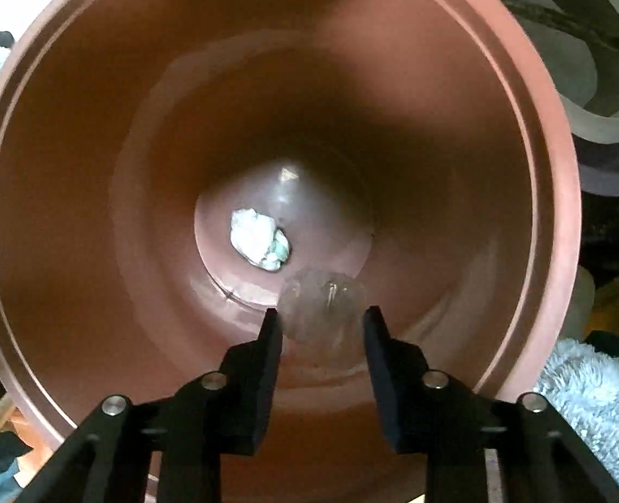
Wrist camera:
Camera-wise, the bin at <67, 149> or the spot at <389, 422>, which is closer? the spot at <389, 422>
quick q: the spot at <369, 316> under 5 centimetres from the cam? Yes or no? no
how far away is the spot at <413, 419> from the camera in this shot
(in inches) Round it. approx. 3 inches
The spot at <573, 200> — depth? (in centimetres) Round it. approx. 9 centimetres
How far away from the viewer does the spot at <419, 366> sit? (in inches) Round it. approx. 3 inches
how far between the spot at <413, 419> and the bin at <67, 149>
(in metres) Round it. approx. 0.20 metres
